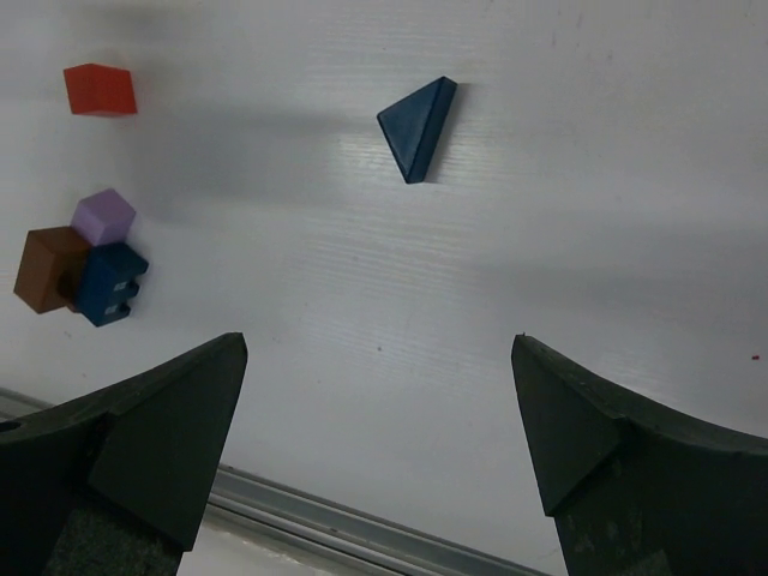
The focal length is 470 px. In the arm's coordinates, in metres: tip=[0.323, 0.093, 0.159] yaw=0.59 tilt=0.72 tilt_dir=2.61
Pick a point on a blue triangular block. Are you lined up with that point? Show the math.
Blue triangular block: pixel (412, 123)
Where the gripper would land, going straight down: (474, 265)
Error right in the image ≈ -0.028 m
Error up in the image ≈ 0.078 m
Image right, in the arm's axes = (cos(yaw), sin(yaw)) = (cos(0.59), sin(0.59)) = (0.831, 0.556)
Image up, in the arm's axes = (-sin(yaw), cos(yaw)) = (-0.556, 0.831)
Move = error right × image right + error up × image up = -0.028 × (0.831, 0.556) + 0.078 × (-0.556, 0.831) = (-0.067, 0.049) m
Target = tip + move = (0.323, 0.093) + (-0.067, 0.049) = (0.256, 0.142) m
Distance to move = √((-0.067)² + 0.049²) = 0.083 m
Lined up (within 0.02 m)? 0.083 ≥ 0.02, so no
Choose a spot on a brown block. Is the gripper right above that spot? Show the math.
Brown block: pixel (54, 255)
Where the gripper would land, going straight down: (474, 265)
Error right in the image ≈ -0.287 m
Error up in the image ≈ -0.002 m
Image right, in the arm's axes = (cos(yaw), sin(yaw)) = (cos(0.59), sin(0.59)) = (0.831, 0.556)
Image up, in the arm's axes = (-sin(yaw), cos(yaw)) = (-0.556, 0.831)
Move = error right × image right + error up × image up = -0.287 × (0.831, 0.556) + (-0.002) × (-0.556, 0.831) = (-0.237, -0.161) m
Target = tip + move = (0.323, 0.093) + (-0.237, -0.161) = (0.086, -0.068) m
Distance to move = √((-0.237)² + (-0.161)²) = 0.287 m
Lined up (within 0.02 m)? 0.287 ≥ 0.02, so no
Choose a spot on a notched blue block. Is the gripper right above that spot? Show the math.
Notched blue block: pixel (113, 267)
Where the gripper would land, going straight down: (474, 265)
Error right in the image ≈ -0.265 m
Error up in the image ≈ -0.014 m
Image right, in the arm's axes = (cos(yaw), sin(yaw)) = (cos(0.59), sin(0.59)) = (0.831, 0.556)
Image up, in the arm's axes = (-sin(yaw), cos(yaw)) = (-0.556, 0.831)
Move = error right × image right + error up × image up = -0.265 × (0.831, 0.556) + (-0.014) × (-0.556, 0.831) = (-0.212, -0.159) m
Target = tip + move = (0.323, 0.093) + (-0.212, -0.159) = (0.111, -0.066) m
Distance to move = √((-0.212)² + (-0.159)²) = 0.265 m
Lined up (within 0.02 m)? 0.265 ≥ 0.02, so no
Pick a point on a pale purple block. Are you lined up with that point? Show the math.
Pale purple block: pixel (102, 219)
Where the gripper would land, going straight down: (474, 265)
Error right in the image ≈ -0.275 m
Error up in the image ≈ 0.021 m
Image right, in the arm's axes = (cos(yaw), sin(yaw)) = (cos(0.59), sin(0.59)) = (0.831, 0.556)
Image up, in the arm's axes = (-sin(yaw), cos(yaw)) = (-0.556, 0.831)
Move = error right × image right + error up × image up = -0.275 × (0.831, 0.556) + 0.021 × (-0.556, 0.831) = (-0.240, -0.135) m
Target = tip + move = (0.323, 0.093) + (-0.240, -0.135) = (0.083, -0.042) m
Distance to move = √((-0.240)² + (-0.135)²) = 0.275 m
Lined up (within 0.02 m)? 0.275 ≥ 0.02, so no
